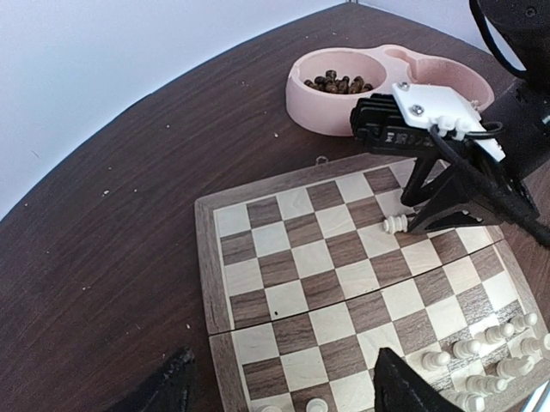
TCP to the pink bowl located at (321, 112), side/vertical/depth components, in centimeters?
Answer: Right 4.3 cm, up 6.2 cm, forward 29.4 cm
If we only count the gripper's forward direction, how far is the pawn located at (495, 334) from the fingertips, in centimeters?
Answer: ~5.9 cm
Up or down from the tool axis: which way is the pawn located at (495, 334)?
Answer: Down
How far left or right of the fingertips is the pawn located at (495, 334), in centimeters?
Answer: Right 16.8 cm
